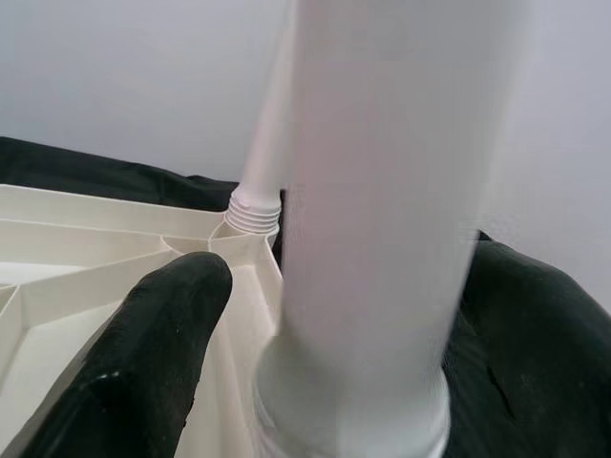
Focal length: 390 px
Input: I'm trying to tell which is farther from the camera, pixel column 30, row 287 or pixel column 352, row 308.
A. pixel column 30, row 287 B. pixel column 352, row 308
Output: A
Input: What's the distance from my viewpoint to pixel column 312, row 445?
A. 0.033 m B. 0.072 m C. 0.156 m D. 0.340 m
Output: B
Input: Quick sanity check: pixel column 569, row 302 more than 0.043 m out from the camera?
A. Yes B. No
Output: A
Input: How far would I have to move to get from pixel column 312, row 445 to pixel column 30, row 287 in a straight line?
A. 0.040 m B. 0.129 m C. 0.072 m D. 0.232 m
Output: D
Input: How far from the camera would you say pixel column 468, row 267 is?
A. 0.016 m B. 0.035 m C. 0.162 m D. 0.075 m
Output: D
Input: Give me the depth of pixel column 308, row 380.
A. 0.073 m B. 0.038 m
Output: A
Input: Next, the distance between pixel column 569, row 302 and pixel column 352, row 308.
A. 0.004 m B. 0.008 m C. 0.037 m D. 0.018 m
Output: C
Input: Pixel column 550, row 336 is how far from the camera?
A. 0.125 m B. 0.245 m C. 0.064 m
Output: C
